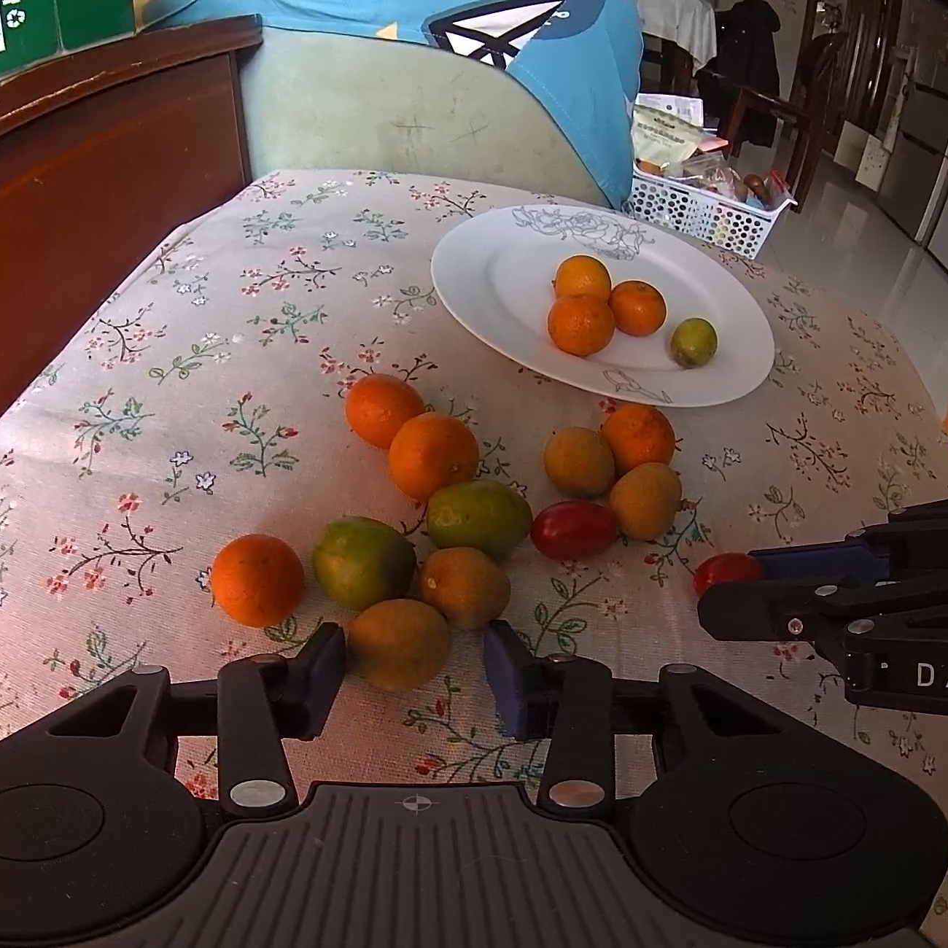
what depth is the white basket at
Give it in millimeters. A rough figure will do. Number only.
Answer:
1001
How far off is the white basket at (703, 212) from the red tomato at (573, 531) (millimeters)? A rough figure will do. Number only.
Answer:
1225
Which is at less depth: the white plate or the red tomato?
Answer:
red tomato
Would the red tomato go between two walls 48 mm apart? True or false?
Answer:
true
